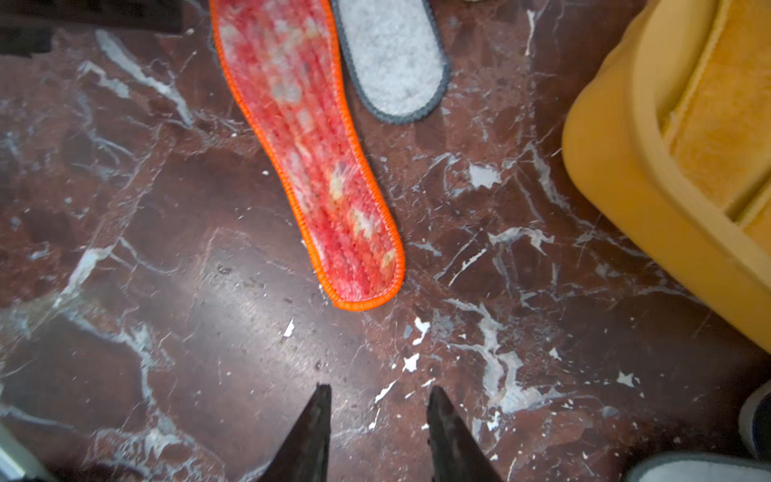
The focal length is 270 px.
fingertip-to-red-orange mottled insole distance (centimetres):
19.6
